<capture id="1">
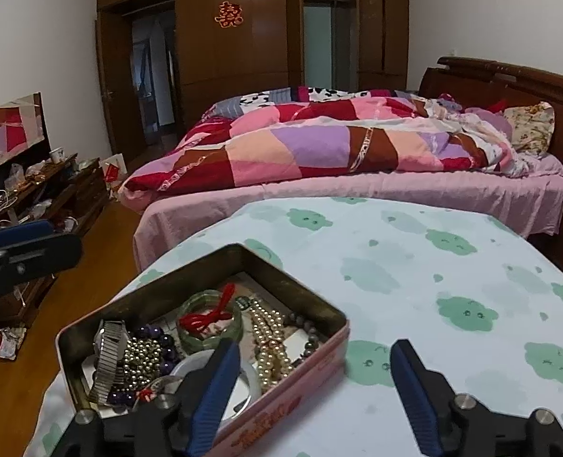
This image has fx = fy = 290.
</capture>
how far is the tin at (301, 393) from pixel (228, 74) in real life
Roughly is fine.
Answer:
approximately 334 centimetres
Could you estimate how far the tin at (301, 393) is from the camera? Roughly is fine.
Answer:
approximately 17 centimetres
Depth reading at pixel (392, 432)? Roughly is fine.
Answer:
approximately 15 centimetres
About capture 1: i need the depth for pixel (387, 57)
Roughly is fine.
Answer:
approximately 289 centimetres
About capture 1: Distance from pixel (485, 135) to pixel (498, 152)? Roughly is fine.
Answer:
approximately 16 centimetres
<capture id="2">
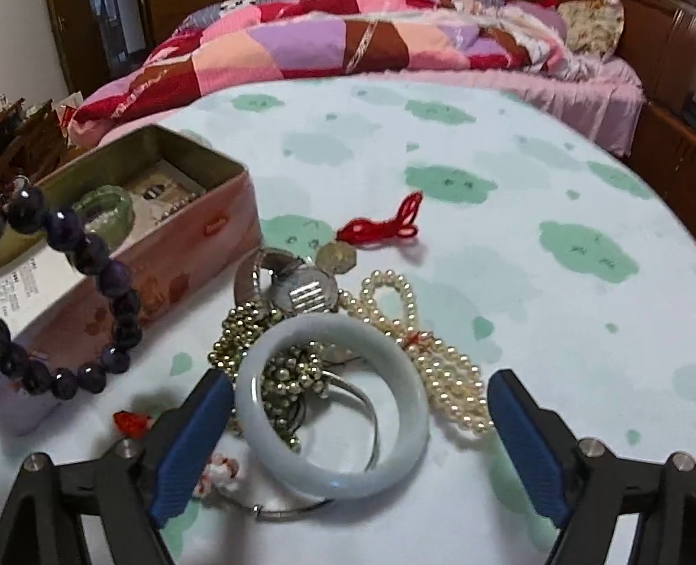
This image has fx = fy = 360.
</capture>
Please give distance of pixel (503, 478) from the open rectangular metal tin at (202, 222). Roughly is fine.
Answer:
approximately 18 centimetres
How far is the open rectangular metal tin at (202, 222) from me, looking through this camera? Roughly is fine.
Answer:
approximately 17 centimetres
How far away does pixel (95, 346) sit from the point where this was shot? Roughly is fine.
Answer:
approximately 15 centimetres
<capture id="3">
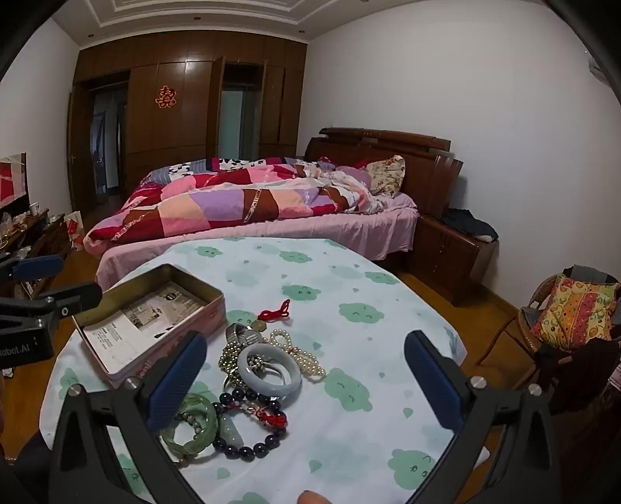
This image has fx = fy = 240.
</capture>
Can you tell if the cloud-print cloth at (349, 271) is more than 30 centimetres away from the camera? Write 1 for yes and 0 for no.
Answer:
1
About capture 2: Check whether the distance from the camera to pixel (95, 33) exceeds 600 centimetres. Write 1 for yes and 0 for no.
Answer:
0
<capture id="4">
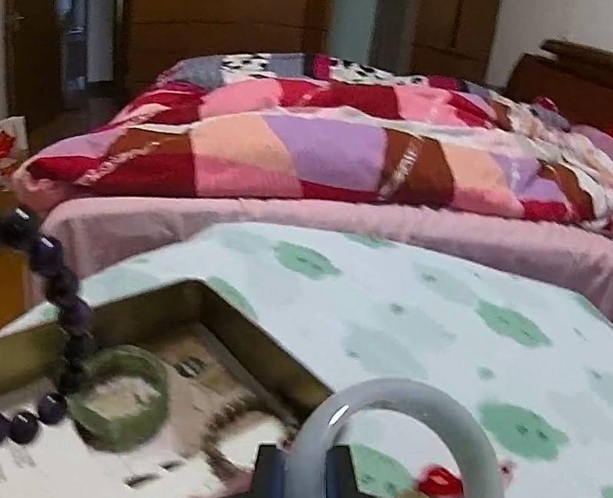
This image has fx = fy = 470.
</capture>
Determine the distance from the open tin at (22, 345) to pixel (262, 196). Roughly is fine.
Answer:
approximately 72 centimetres
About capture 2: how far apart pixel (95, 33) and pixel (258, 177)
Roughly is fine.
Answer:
approximately 423 centimetres
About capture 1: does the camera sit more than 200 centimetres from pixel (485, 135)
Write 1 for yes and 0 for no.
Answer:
0
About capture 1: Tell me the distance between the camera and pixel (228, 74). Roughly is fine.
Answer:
approximately 290 centimetres
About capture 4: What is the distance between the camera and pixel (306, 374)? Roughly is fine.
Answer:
approximately 24 centimetres
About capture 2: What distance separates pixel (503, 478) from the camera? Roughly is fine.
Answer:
approximately 12 centimetres
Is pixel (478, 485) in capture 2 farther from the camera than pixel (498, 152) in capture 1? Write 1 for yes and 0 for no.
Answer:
0
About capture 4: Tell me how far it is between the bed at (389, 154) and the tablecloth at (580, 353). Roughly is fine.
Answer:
approximately 72 centimetres
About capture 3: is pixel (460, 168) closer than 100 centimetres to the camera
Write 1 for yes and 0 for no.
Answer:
0
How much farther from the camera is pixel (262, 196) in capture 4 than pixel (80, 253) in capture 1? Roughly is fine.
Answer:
80 centimetres
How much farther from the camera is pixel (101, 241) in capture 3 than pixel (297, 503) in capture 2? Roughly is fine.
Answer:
63 centimetres
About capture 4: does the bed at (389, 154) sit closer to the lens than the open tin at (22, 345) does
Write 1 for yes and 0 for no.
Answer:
0
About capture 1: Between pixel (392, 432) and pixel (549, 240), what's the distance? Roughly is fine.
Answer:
approximately 163 centimetres
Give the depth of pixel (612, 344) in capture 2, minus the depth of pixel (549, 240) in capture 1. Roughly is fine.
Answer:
-92 centimetres
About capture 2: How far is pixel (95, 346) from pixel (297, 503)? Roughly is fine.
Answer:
approximately 12 centimetres
